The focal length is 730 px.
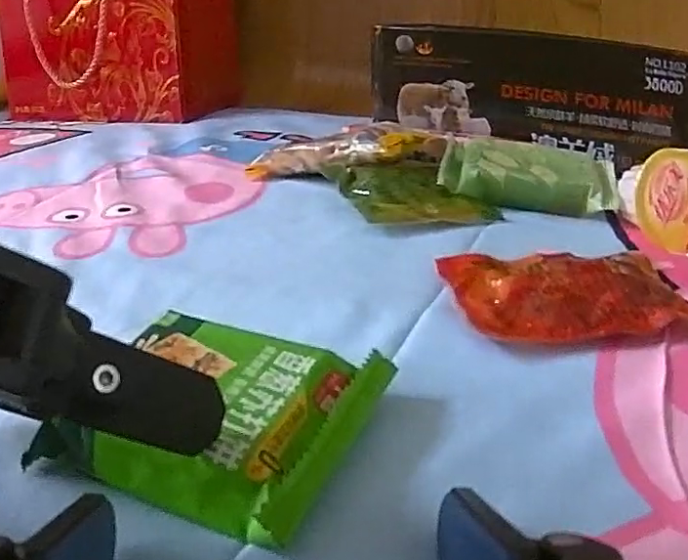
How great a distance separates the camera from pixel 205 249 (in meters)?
0.310

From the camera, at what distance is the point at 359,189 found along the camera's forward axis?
350 millimetres

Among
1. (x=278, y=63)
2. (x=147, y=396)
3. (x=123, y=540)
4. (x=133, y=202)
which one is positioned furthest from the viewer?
(x=278, y=63)

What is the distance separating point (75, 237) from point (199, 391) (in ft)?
0.705

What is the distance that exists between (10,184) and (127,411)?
0.347m

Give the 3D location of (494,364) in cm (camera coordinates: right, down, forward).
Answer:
(4.7, 2.5, 22.1)

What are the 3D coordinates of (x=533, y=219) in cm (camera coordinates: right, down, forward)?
(9.2, -3.0, 34.4)

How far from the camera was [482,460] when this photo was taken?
0.179 meters

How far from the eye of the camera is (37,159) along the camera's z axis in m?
0.470

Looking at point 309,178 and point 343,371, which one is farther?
point 309,178

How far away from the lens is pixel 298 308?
257 millimetres

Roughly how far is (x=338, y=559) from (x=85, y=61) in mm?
567

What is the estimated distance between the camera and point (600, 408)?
19.7 cm

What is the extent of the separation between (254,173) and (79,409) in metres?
0.303

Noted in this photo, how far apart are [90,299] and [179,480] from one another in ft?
0.424

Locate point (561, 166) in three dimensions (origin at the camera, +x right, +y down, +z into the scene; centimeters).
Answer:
(11.1, -5.9, 35.8)

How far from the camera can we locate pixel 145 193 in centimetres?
38.5

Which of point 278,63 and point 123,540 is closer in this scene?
point 123,540

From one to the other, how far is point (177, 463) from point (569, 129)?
32.3 cm

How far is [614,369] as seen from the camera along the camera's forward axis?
21.4 cm

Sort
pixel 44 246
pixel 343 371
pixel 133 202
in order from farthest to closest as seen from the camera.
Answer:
pixel 133 202 > pixel 44 246 > pixel 343 371

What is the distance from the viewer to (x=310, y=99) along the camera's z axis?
651 mm

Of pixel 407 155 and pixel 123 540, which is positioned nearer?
pixel 123 540
